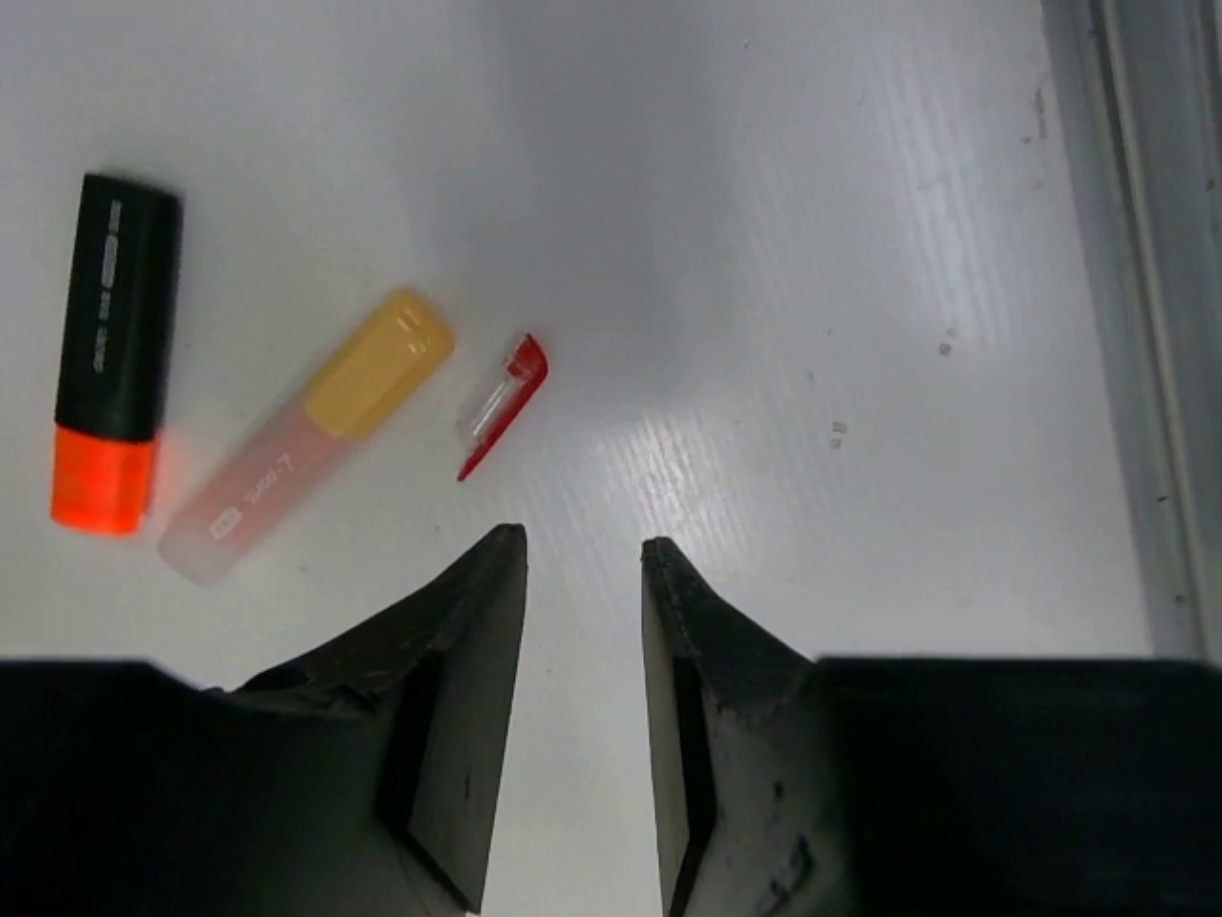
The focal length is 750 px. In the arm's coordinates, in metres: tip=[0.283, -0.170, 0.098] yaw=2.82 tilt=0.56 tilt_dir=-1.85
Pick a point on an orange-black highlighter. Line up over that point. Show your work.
Orange-black highlighter: at (111, 354)
Spot straight below the gripper: (600, 427)
Gap right in the image ≈ -0.137 m
Gap up in the image ≈ 0.025 m
Image right, in the arm's axes = (cos(yaw), sin(yaw)) = (cos(2.82), sin(2.82)) = (-0.949, 0.316)
Image up, in the arm's axes = (-sin(yaw), cos(yaw)) = (-0.316, -0.949)
Move = gap right · image right + gap up · image up = -0.137 · (-0.949, 0.316) + 0.025 · (-0.316, -0.949) = (0.122, -0.067) m
New position = tip + move = (0.283, -0.170) + (0.122, -0.067) = (0.405, -0.237) m
Length of the move = √(0.122² + (-0.067)²) = 0.139 m
Lined up already (within 0.02 m)? 0.139 ≥ 0.02, so no
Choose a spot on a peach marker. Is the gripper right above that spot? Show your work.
Peach marker: at (306, 434)
Spot straight below the gripper: (600, 427)
Gap right in the image ≈ -0.085 m
Gap up in the image ≈ 0.001 m
Image right, in the arm's axes = (cos(yaw), sin(yaw)) = (cos(2.82), sin(2.82)) = (-0.949, 0.316)
Image up, in the arm's axes = (-sin(yaw), cos(yaw)) = (-0.316, -0.949)
Move = gap right · image right + gap up · image up = -0.085 · (-0.949, 0.316) + 0.001 · (-0.316, -0.949) = (0.080, -0.028) m
New position = tip + move = (0.283, -0.170) + (0.080, -0.028) = (0.363, -0.198) m
Length of the move = √(0.080² + (-0.028)²) = 0.085 m
Lined up (within 0.02 m)? 0.085 ≥ 0.02, so no
